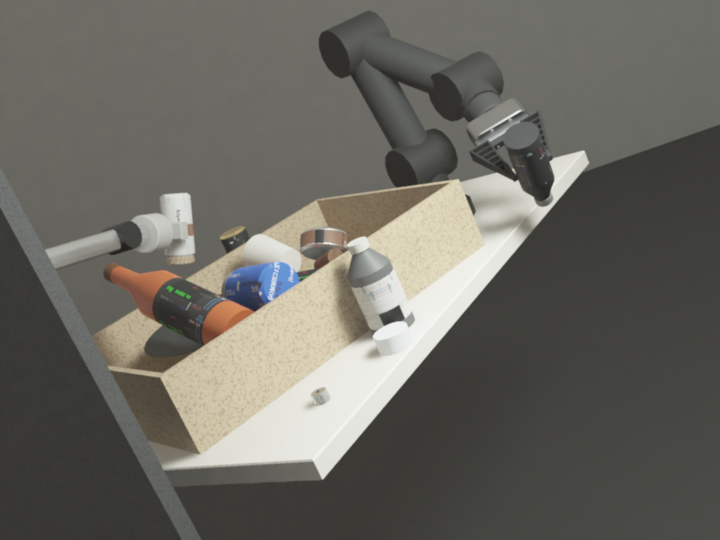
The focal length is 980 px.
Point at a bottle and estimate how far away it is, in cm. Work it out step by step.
Pixel: (178, 303)
Opposite edges: (162, 325), (184, 279)
Size in the image = √((184 - 162)² + (325 - 279)²) = 51 px
True size ≈ 7.3 cm
Distance = focal length × true size / size in the image = 980 × 7.3 / 51 = 140.3 cm
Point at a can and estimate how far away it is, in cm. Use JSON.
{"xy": [322, 241], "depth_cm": 166.0}
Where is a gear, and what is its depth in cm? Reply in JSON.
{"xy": [320, 396], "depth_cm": 127.8}
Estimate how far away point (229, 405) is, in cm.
132.0
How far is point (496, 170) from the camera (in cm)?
157.6
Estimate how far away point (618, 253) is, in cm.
354.1
